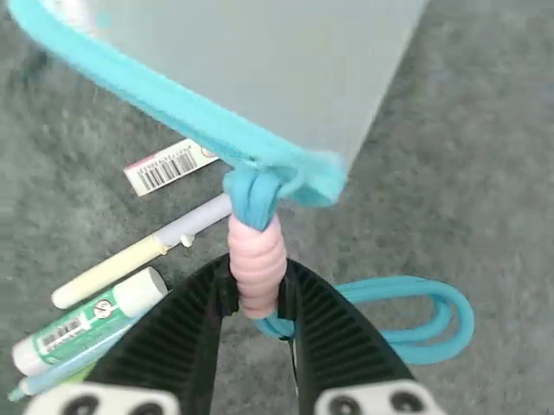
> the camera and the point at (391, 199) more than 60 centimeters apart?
no
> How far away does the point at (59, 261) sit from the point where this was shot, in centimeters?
20.9 centimeters
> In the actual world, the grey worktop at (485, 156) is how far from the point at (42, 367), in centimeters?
28.8 centimeters
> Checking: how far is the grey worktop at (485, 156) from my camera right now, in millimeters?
258 millimeters
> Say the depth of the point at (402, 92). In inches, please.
9.1 inches
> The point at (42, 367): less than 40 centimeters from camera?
yes
